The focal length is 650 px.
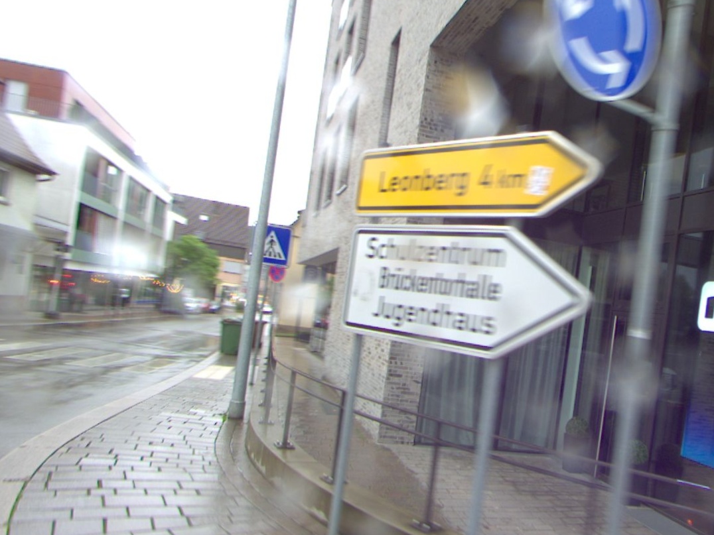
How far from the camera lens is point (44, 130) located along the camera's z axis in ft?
115

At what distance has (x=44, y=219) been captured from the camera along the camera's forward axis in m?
31.2

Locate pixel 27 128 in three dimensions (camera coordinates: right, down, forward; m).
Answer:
(-15.74, -6.37, 34.96)

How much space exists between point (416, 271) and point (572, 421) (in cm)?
813

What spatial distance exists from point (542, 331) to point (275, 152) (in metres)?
6.09

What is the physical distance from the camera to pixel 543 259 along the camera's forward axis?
10.1ft

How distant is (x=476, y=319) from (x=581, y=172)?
898 millimetres

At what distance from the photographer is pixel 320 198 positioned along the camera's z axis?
25.5 m

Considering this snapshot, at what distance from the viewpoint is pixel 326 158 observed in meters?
25.5

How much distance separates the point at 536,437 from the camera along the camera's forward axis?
423 inches

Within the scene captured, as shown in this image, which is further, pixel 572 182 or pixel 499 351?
pixel 499 351

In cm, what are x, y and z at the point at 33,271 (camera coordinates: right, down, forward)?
(-1566, 27, 3484)

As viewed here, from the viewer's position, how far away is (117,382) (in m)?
11.6

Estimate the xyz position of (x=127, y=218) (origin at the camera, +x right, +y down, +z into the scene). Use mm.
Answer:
(-14525, -2951, 45052)

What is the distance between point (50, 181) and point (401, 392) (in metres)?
29.8

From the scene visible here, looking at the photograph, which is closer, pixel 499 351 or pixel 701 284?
pixel 499 351

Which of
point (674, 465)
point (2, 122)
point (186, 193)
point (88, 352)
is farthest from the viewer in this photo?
point (2, 122)

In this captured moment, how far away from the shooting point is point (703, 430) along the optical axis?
11.0m

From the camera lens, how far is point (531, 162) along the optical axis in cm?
321

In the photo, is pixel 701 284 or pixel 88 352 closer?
pixel 701 284

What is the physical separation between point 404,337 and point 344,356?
35.7ft

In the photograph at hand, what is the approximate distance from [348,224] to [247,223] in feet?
11.7

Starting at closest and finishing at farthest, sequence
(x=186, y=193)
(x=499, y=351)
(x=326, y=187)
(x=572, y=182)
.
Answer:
(x=572, y=182) → (x=499, y=351) → (x=186, y=193) → (x=326, y=187)
